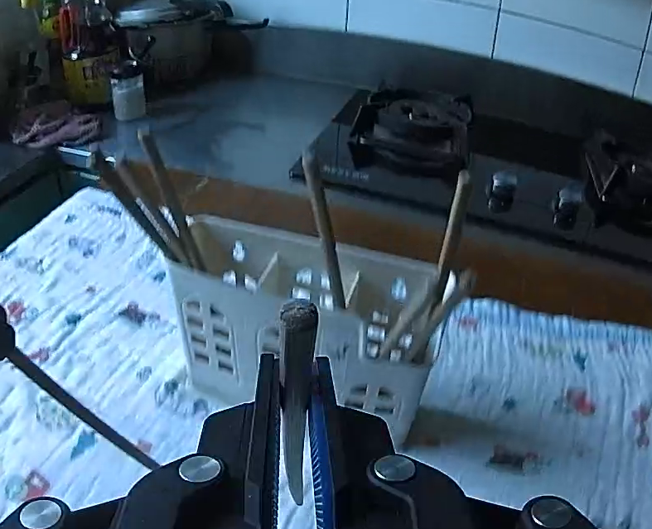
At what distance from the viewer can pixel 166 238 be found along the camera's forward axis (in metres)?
0.304

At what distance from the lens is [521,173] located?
82.3 cm

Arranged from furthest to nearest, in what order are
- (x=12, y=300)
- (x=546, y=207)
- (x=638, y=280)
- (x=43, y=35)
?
(x=43, y=35) > (x=546, y=207) > (x=638, y=280) > (x=12, y=300)

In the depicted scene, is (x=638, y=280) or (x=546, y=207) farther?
(x=546, y=207)

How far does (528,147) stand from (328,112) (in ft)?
1.301

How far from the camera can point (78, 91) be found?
887 mm

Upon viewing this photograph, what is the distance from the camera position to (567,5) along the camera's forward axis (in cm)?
85.9

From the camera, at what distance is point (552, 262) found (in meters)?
0.610

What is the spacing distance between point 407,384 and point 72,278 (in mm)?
384

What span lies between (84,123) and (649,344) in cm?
93.1

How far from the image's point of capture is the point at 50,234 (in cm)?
57.5

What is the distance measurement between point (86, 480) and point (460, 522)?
359 mm

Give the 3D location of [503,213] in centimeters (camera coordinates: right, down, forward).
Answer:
(26.1, -7.3, 71.8)

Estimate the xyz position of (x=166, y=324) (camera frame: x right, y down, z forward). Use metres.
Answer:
(-0.155, 0.059, 0.478)

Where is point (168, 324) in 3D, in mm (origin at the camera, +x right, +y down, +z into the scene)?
(-151, 59, 476)

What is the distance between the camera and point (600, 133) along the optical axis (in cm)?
84.7

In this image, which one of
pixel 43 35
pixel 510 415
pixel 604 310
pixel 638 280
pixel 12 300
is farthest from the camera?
pixel 43 35

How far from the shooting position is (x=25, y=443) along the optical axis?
1.144ft

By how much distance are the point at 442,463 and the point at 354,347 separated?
0.468 feet

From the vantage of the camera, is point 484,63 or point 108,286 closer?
point 108,286

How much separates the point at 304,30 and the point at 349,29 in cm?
10.0

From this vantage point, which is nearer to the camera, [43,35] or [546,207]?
[546,207]

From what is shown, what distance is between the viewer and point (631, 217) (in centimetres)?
74.2
